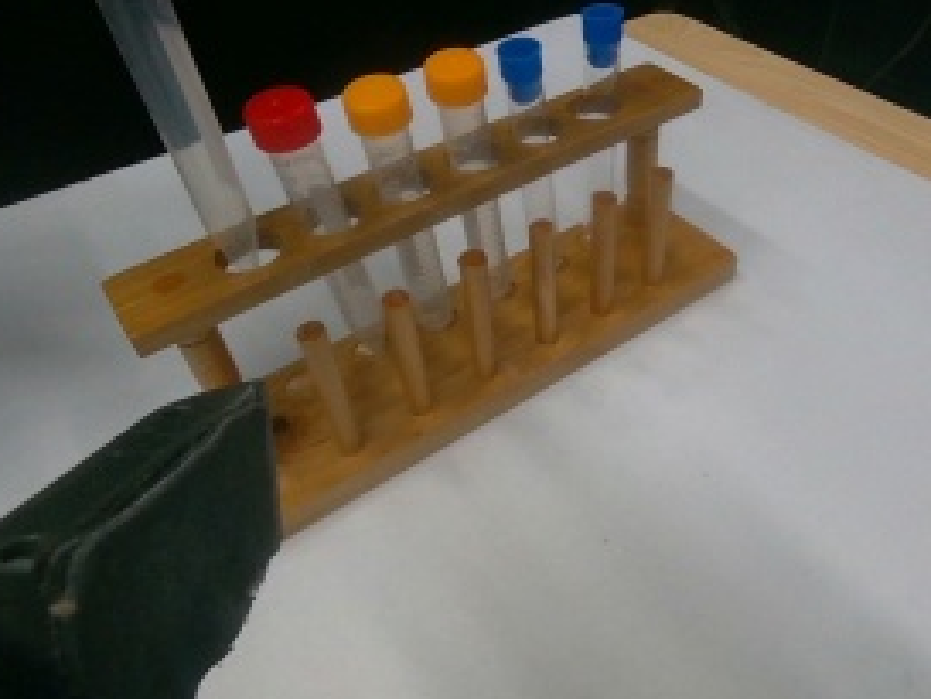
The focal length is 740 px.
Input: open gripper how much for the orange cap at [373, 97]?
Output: Somewhere near 2 centimetres.
